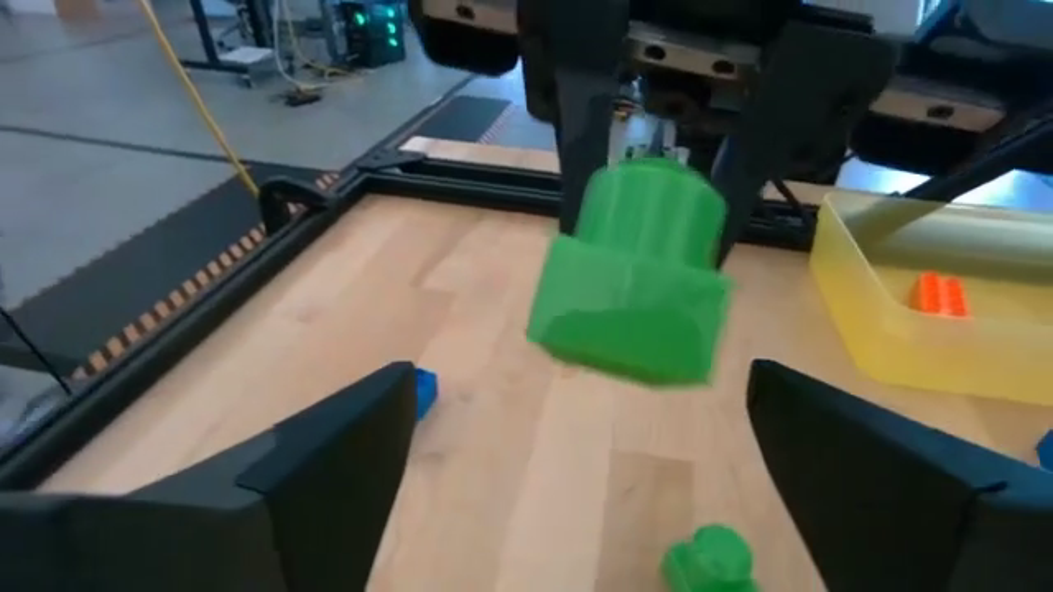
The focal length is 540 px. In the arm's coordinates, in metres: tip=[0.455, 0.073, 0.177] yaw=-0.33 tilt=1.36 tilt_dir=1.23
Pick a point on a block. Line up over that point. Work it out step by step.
Block: at (634, 293)
Where the gripper would land: (580, 393)
Offset right in the image ≈ 0.007 m
Offset up in the image ≈ -0.005 m (measured in the arm's xy plane; from this camera angle, the point appears above the landing spot)
Image right, in the arm's axes = (cos(yaw), sin(yaw)) = (cos(-0.33), sin(-0.33)) = (0.946, -0.324)
Image up, in the arm's axes = (-sin(yaw), cos(yaw)) = (0.324, 0.946)
Move = offset right × image right + offset up × image up = 0.007 × (0.946, -0.324) + (-0.005) × (0.324, 0.946) = (0.005, -0.007) m
Target = tip + move = (0.455, 0.073) + (0.005, -0.007) = (0.460, 0.066) m
Distance to move = √(0.005² + (-0.007)²) = 0.009 m
Lined up already (within 0.02 m)? 0.009 < 0.02, so yes
